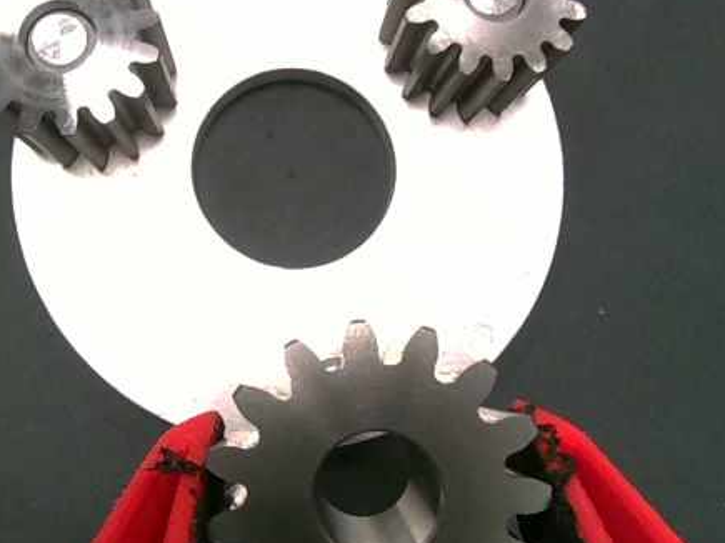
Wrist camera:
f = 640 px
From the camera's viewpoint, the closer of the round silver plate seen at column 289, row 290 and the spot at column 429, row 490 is the spot at column 429, row 490.
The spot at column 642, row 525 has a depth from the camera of 7.1 cm.
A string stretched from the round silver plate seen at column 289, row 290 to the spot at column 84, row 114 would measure 6.0 cm.
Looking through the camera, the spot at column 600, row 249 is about 17.1 cm away.
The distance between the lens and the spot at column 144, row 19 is 12.7 cm.
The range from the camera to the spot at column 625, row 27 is 17.8 cm.
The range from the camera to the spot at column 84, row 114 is 12.6 cm.
